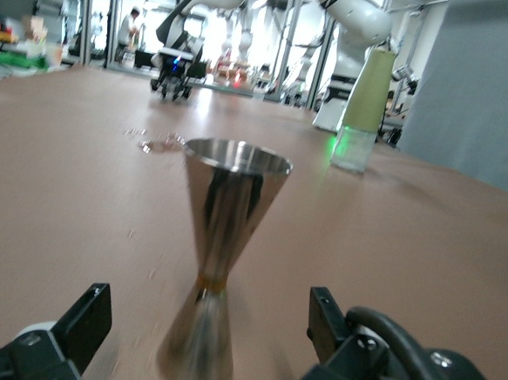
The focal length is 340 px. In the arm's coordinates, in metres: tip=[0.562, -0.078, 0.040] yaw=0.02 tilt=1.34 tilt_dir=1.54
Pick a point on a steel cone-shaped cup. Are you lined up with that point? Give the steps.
Steel cone-shaped cup: at (238, 177)
Where the gripper would land if lowered straight down: (210, 302)
Gap right in the picture ≈ 0.000 m
Gap up in the picture ≈ -0.017 m (as if seen from straight overhead; perspective puts the point's pixel above the landing spot)
Picture right, in the arm's axes = (cos(yaw), sin(yaw)) = (cos(0.02), sin(0.02)) = (1.000, 0.020)
Picture up, in the arm's axes = (-sin(yaw), cos(yaw)) = (-0.020, 1.000)
Move = gap right · picture right + gap up · picture up = 0.000 · (1.000, 0.020) + (-0.017) · (-0.020, 1.000) = (0.000, -0.017) m
New position = tip + move = (0.562, -0.078) + (0.000, -0.017) = (0.562, -0.095) m
Length of the move = √(0.000² + (-0.017)²) = 0.017 m
Lined up (within 0.02 m)? 0.017 < 0.02, so yes
